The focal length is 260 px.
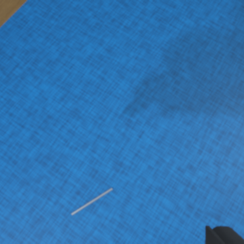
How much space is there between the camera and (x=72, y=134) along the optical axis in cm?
38.7

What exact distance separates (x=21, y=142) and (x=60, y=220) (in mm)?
122

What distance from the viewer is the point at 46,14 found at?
0.44 m

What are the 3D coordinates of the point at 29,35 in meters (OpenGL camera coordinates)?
(-0.152, 0.142, -0.430)

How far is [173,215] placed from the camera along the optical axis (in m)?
0.37

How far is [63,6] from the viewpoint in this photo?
45.2 centimetres

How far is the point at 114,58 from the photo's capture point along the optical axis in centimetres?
43.0

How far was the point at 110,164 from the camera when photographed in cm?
37.9

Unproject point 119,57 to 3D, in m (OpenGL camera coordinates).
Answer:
(-0.004, 0.105, -0.431)

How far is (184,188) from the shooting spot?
0.38 meters

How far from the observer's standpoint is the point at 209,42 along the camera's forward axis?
45.3 cm

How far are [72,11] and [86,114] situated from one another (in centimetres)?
18.9

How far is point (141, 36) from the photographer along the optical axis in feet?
1.46

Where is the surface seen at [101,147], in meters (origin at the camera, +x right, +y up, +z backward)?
(-0.030, -0.037, -0.385)
